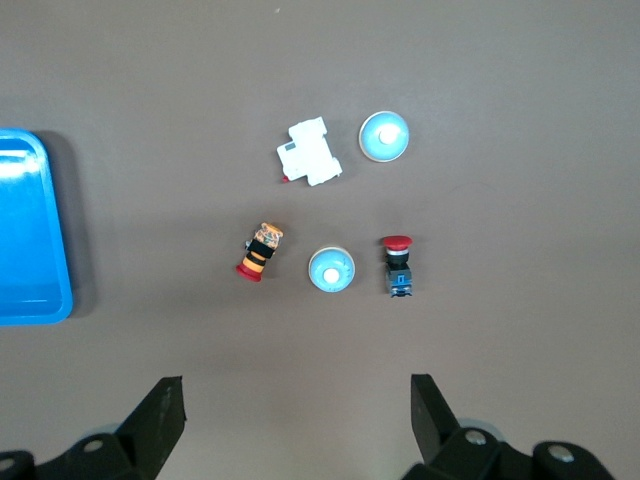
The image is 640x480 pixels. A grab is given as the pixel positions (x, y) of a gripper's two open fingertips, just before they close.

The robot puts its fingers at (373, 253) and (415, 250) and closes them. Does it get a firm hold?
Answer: Yes

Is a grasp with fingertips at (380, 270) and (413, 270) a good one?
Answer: Yes

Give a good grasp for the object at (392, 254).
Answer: [[377, 264], [414, 262]]

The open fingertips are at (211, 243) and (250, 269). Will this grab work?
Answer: No

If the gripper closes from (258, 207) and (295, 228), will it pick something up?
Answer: No

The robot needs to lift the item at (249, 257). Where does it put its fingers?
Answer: [[242, 238], [279, 258]]

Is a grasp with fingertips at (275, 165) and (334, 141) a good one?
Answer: Yes

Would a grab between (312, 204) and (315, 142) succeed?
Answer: No

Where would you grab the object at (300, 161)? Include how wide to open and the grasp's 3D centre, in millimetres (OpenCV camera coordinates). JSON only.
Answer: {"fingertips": [[303, 187], [308, 116]], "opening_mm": 90, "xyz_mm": [-21, -116, 505]}

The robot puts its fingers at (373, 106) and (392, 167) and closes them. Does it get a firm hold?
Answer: Yes

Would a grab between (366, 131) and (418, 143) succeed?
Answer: No

